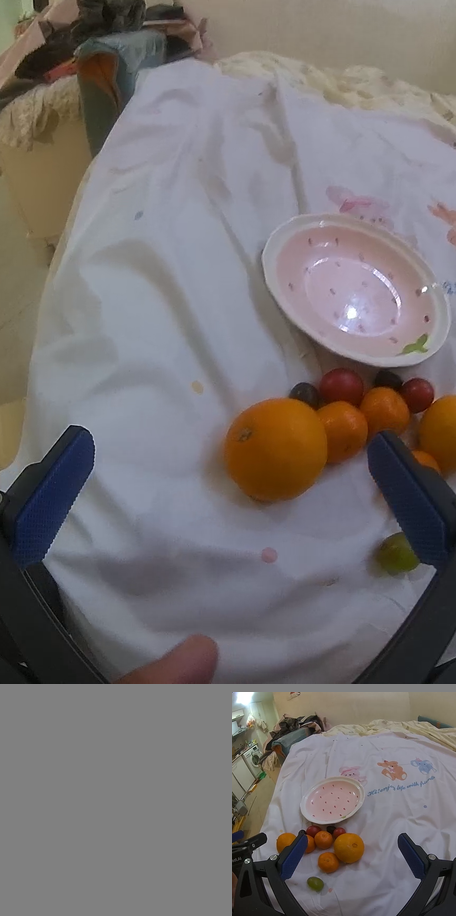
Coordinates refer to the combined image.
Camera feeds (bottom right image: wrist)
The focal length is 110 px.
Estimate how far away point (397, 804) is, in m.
0.289
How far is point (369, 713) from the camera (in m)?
1.192
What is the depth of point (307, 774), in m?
0.442
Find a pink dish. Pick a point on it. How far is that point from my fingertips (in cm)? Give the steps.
Where the fingertips would meet: pixel (353, 833), depth ≈ 12.9 cm
Pink dish: pixel (332, 802), depth ≈ 34.1 cm
Ahead = object depth − fingertip depth = 34.1 − 12.9 = 21.2 cm
Right of the fingertips ≈ -6.4 cm
Down from the fingertips ≈ -3.9 cm
Total distance = √(ahead² + right² + down²) = √(21.2² + (-6.4)² + (-3.9)²) = 22.5 cm
